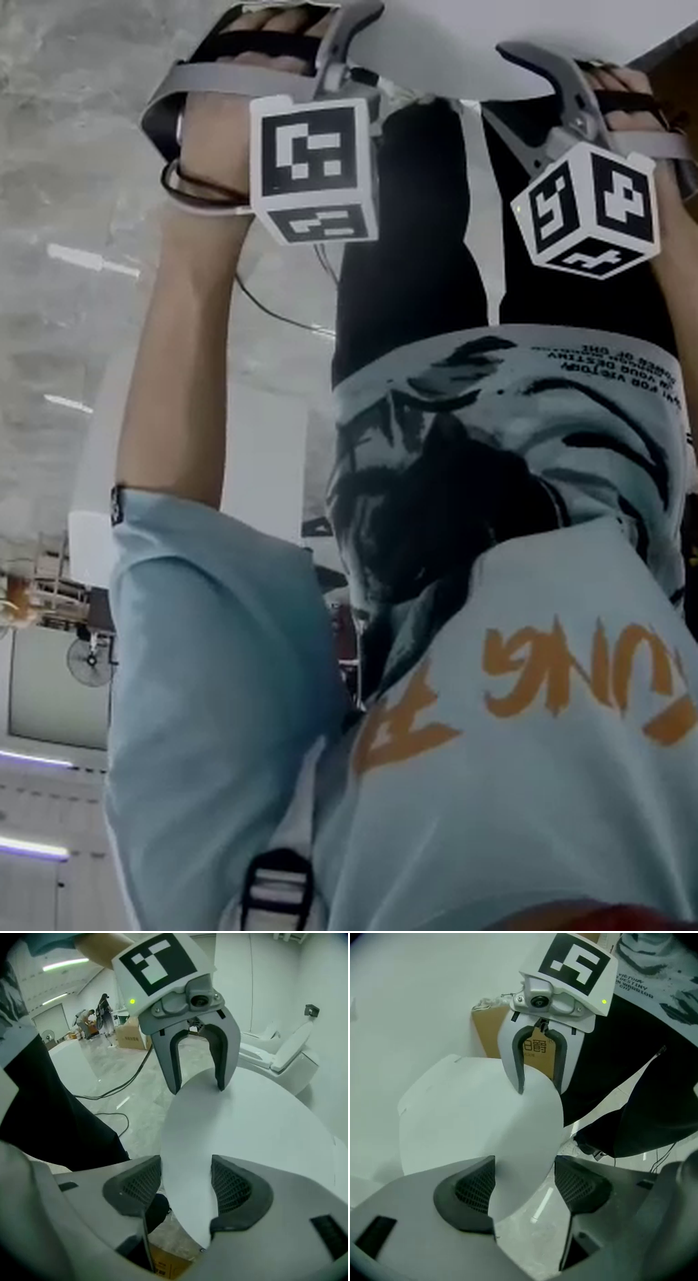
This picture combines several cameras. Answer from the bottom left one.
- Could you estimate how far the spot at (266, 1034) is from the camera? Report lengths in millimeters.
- approximately 945 millimeters
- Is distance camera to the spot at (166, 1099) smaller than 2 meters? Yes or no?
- yes
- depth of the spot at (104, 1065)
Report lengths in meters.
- approximately 1.348 meters
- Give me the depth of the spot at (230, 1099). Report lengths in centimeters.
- approximately 12.6 centimeters
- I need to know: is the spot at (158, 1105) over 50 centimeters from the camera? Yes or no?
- yes
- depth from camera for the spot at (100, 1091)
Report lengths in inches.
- approximately 40.4 inches
